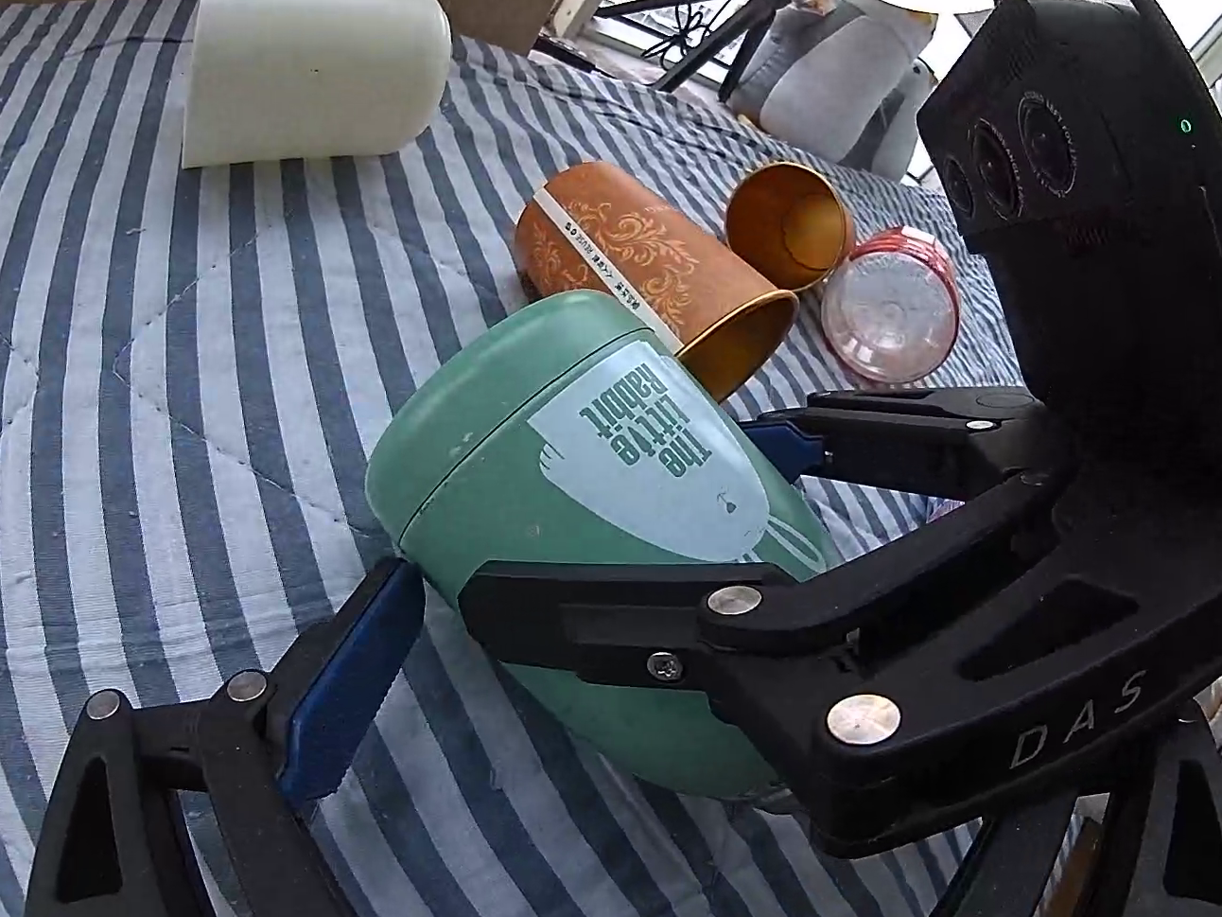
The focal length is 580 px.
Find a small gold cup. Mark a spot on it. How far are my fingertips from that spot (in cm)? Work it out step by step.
Where the fingertips would meet: at (643, 549), depth ≈ 13.1 cm
Small gold cup: at (788, 220), depth ≈ 33.1 cm
Forward = object depth - fingertip depth = 33.1 - 13.1 = 20.0 cm
Right of the fingertips ≈ 8.6 cm
Down from the fingertips ≈ -14.0 cm
Distance = sqrt(forward^2 + right^2 + down^2) = sqrt(20.0^2 + 8.6^2 + (-14.0)^2) = 25.9 cm
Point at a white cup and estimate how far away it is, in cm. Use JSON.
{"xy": [310, 69], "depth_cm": 14.7}
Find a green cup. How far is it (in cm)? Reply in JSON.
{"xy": [584, 509], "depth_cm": 9.9}
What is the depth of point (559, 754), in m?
0.125
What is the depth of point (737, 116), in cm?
58.7
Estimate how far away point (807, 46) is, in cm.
53.6
